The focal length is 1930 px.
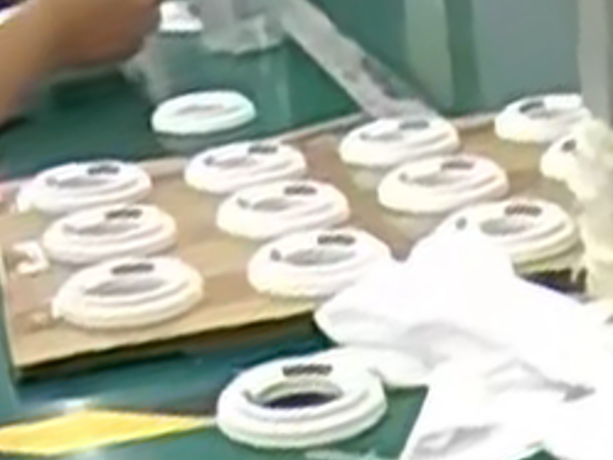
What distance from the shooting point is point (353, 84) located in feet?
5.27

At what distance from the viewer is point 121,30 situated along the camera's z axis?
5.298 feet

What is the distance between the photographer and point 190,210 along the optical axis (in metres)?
1.19

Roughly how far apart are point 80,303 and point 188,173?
0.889 feet

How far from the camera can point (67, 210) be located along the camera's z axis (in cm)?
117.2

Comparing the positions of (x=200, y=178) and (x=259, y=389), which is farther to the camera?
(x=200, y=178)

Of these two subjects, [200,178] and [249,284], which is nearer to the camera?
[249,284]

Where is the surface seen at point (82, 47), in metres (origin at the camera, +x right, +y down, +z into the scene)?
(-0.189, -0.154, 1.633)

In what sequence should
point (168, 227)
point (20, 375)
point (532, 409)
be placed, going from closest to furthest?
1. point (532, 409)
2. point (20, 375)
3. point (168, 227)

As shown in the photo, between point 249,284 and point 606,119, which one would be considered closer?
point 606,119

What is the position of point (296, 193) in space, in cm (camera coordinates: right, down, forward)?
(-0.6, -2.2, 117.3)

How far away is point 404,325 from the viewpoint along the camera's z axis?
911 mm

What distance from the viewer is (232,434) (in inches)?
34.20

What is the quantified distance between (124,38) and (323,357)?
0.75 m

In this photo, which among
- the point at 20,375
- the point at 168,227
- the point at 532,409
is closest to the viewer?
the point at 532,409

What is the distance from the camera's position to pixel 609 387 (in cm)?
85.3

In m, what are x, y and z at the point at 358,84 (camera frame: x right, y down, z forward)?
(0.043, -0.122, 1.616)

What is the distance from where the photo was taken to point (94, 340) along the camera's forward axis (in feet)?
3.23

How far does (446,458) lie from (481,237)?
24.4 cm

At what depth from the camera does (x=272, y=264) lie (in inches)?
41.06

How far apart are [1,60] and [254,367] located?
75.4cm

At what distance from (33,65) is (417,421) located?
85.8 cm

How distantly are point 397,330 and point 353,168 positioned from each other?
34.0cm
